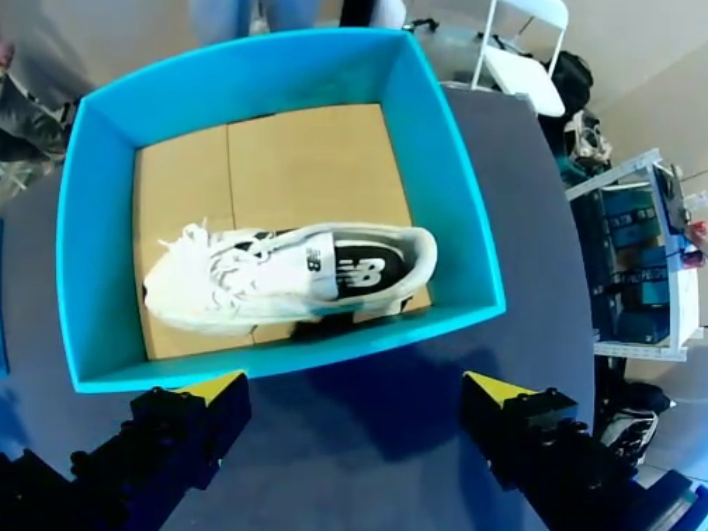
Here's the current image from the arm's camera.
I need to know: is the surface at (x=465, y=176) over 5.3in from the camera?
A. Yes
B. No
A.
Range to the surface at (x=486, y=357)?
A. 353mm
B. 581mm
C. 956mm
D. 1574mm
A.
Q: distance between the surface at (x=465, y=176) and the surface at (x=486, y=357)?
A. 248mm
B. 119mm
A.
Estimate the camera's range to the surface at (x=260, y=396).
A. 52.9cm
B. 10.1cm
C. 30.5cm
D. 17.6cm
C.
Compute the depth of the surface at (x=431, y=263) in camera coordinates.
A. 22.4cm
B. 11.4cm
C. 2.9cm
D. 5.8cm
A.
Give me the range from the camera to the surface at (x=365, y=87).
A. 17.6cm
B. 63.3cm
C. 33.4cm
C.
